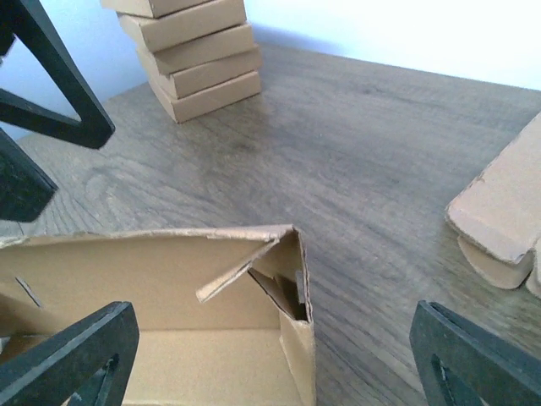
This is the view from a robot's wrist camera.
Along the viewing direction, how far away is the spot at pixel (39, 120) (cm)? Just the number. 15.5
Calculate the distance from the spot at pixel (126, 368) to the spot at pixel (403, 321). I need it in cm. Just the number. 17.5
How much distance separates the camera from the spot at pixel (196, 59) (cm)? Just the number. 42.5
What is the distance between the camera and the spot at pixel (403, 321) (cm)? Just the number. 20.8
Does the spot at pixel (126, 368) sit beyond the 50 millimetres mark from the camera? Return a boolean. true
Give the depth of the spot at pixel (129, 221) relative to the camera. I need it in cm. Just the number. 32.4
